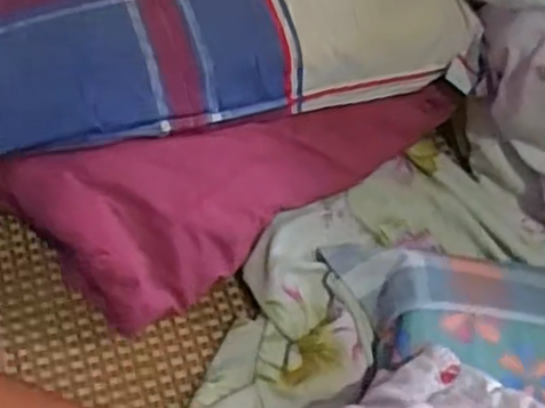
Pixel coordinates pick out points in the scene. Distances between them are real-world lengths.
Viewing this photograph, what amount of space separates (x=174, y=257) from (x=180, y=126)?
11.8 centimetres

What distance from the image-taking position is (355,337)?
68.0 cm

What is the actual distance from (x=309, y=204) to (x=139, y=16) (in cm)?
24.0

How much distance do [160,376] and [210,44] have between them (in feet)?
1.006

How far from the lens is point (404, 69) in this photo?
793 millimetres

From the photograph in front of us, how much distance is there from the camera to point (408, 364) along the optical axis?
2.069 ft

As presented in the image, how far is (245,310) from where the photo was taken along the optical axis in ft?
2.445

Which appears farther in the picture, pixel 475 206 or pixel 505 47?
pixel 475 206

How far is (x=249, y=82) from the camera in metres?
0.735

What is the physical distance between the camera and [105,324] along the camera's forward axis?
71.6 cm

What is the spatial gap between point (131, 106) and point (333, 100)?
0.665 feet

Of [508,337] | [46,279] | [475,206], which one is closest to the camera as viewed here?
[508,337]

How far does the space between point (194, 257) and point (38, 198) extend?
5.90 inches

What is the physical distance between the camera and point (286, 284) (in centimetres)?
71.6

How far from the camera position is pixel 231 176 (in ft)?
2.398

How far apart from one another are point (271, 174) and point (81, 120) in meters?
0.183

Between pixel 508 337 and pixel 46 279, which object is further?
pixel 46 279

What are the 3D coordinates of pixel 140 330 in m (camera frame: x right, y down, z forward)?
(-0.119, 0.114, 0.716)

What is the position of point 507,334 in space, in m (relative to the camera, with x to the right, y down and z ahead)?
(0.185, 0.102, 0.669)

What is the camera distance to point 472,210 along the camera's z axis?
0.843 metres

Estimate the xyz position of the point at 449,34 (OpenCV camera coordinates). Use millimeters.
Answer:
(173, -168, 797)

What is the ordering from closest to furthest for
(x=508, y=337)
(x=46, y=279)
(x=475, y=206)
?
(x=508, y=337), (x=46, y=279), (x=475, y=206)
